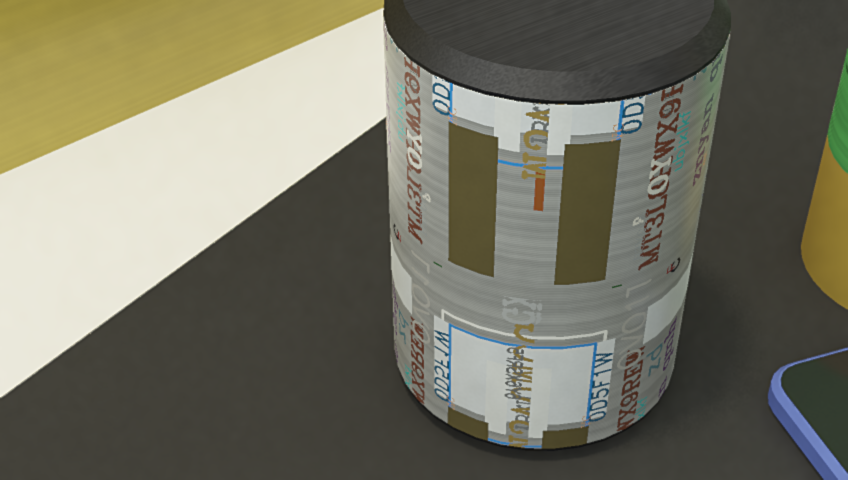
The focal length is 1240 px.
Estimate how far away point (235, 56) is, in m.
0.44
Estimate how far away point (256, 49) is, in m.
0.45
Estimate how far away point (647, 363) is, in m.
0.30
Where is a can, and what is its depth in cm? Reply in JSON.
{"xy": [546, 205], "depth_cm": 25.4}
